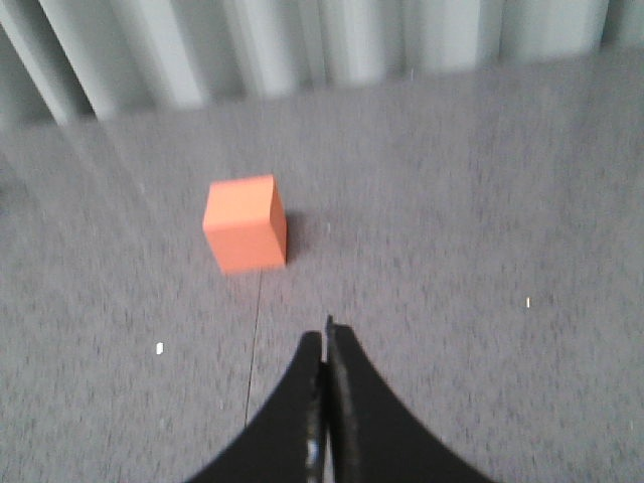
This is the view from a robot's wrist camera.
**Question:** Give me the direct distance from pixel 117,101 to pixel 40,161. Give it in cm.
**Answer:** 13.9 cm

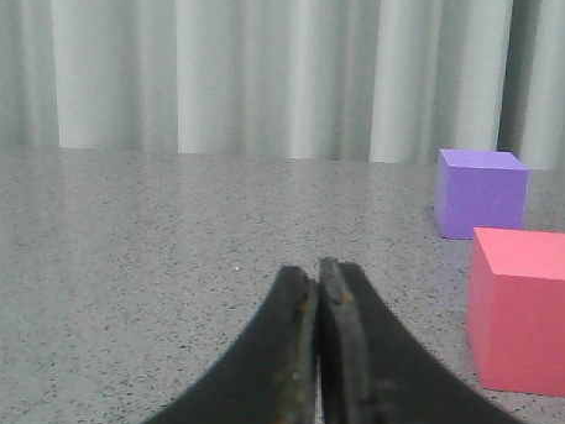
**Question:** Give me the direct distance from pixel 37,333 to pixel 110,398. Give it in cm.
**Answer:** 7.9 cm

